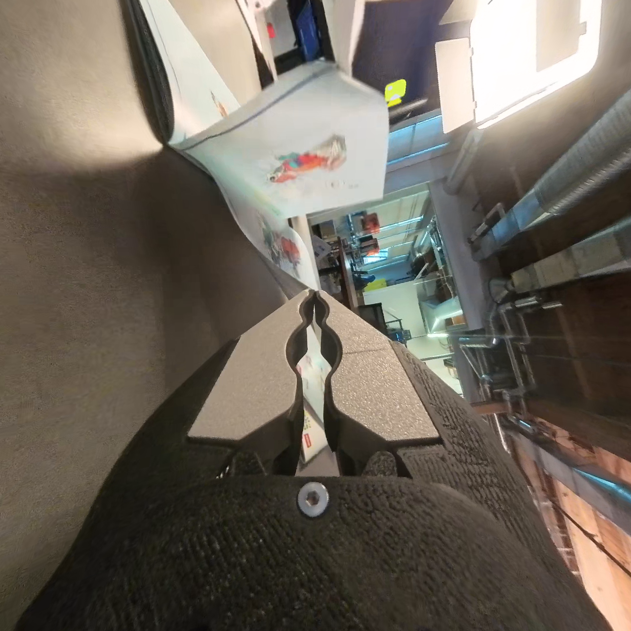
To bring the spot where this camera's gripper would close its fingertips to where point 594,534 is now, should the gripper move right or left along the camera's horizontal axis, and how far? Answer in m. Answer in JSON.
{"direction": "right", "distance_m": 3.725}

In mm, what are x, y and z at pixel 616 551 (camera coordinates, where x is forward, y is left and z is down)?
(3177, -3611, 2834)

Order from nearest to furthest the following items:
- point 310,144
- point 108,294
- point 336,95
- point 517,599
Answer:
point 517,599 → point 108,294 → point 336,95 → point 310,144

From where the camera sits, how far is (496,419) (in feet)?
14.938

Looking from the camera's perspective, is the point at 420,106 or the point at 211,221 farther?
the point at 420,106

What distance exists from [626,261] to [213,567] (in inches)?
126.88

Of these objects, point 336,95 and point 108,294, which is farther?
point 336,95

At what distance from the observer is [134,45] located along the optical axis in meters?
0.143

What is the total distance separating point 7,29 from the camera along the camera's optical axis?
84mm

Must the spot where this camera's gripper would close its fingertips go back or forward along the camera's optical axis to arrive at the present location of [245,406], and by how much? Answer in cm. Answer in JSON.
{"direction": "back", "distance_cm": 8.1}

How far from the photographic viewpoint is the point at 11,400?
0.217 feet

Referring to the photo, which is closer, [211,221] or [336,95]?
[336,95]

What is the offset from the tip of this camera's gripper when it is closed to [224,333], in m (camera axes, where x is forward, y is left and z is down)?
(0.012, 0.057, 0.025)

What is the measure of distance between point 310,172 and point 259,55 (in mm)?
452

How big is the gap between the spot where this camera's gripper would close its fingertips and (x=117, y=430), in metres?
0.106

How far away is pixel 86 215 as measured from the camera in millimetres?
96

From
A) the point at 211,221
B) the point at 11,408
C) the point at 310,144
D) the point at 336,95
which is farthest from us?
the point at 211,221

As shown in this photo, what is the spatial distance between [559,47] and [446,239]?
16.114 ft

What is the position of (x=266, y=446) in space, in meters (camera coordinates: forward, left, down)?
(0.069, 0.013, 0.034)

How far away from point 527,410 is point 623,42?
4203mm

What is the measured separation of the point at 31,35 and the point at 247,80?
35.0 centimetres

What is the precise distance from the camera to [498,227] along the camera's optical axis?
3.695 metres

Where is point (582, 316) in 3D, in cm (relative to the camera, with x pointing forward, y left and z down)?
(313.9, -317.0, 1.8)

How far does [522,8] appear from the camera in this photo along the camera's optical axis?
391 mm

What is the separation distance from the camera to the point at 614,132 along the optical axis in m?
1.863

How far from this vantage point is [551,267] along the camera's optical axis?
2.919m

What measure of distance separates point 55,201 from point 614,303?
4.190 m
